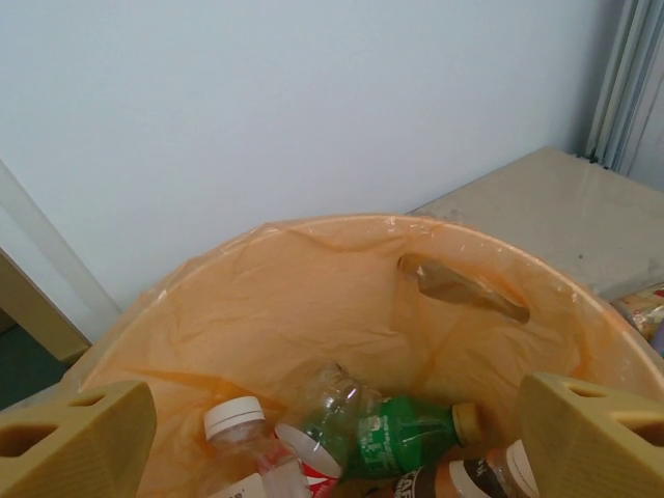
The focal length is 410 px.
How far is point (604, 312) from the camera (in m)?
0.180
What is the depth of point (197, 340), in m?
0.267
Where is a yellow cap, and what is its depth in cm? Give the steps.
Location: (467, 420)
Endpoints: (454, 427), (480, 421)
Size in pixels = sqrt((480 - 454)^2 + (427 - 421)^2) = 27 px
True size: about 2.0 cm
Distance = focal length * true size / size in pixels = 410 * 2.0 / 27 = 30.4 cm
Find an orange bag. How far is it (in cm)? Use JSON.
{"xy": [294, 296], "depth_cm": 29.8}
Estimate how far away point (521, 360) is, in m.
0.249
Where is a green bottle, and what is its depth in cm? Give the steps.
Location: (411, 433)
Endpoints: (358, 443), (478, 423)
Size in pixels = sqrt((478 - 358)^2 + (443 - 423)^2) = 122 px
True size: about 9.4 cm
Distance = focal length * true size / size in pixels = 410 * 9.4 / 122 = 31.6 cm
